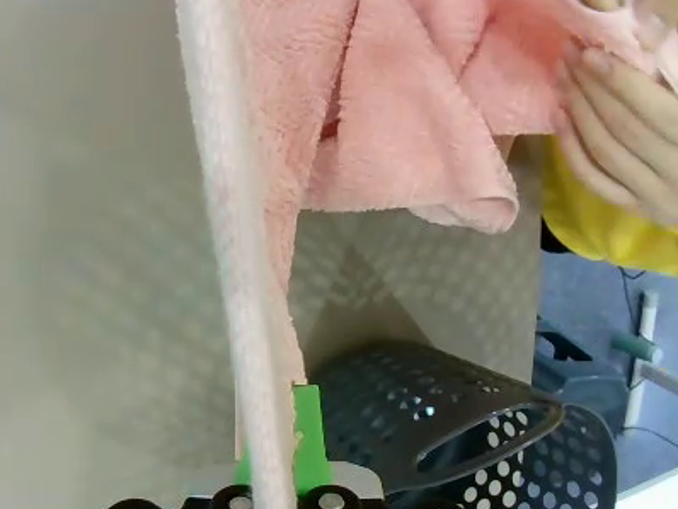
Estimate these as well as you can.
Query: Is the spot at (106,244) farther from the camera than the spot at (515,344), or is it the other way around? Tell me briefly.
Result: The spot at (515,344), it's more distant.
Query: Compute the depth of the spot at (344,388) in camera coordinates. Tell me briefly.
Result: Approximately 46.2 cm.
Query: Tell me which of the spot at (511,344) and the spot at (67,89) sits nearer to the lens. Tell me briefly.
Result: It's the spot at (67,89).
Query: Where along the depth axis is the spot at (413,264), counting from the camera? Tell me briefly.
Result: About 53.6 cm from the camera.
Query: In this picture, how far from the camera is the spot at (399,164)? Tell me briefly.
Result: It's 42.9 cm away.
